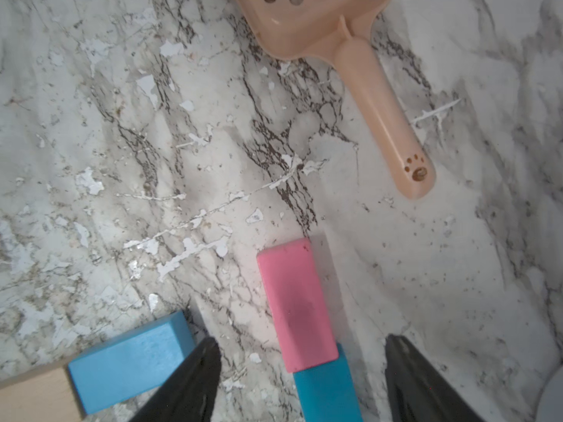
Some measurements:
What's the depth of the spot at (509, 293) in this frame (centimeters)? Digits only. 14.5
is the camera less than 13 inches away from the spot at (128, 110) yes
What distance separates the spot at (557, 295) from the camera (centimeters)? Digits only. 14.4
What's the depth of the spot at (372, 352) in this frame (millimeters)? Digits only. 150
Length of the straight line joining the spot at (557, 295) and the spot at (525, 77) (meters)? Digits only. 0.121
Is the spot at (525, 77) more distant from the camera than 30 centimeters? no
